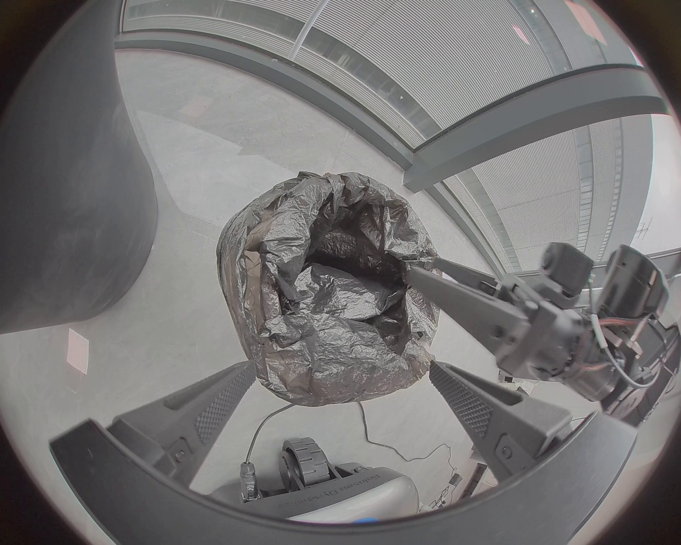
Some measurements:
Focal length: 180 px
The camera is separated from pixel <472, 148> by 376 mm.
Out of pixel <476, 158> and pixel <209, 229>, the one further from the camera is pixel <476, 158>.
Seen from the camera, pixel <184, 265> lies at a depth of 268 mm.
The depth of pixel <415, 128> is 544 mm.
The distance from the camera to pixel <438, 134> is 499 mm.
